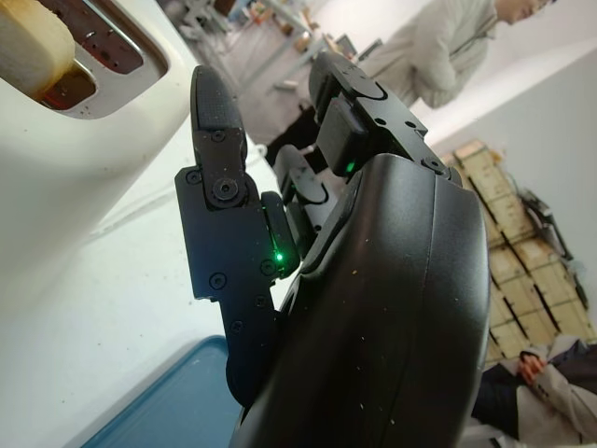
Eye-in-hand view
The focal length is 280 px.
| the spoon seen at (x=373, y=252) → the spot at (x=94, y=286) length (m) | not in frame |
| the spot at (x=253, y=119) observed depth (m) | 2.240 |
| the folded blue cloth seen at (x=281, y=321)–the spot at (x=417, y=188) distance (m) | not in the image |
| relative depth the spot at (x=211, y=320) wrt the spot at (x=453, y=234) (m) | 0.211 |
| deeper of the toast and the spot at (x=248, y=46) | spot at (x=248, y=46) |
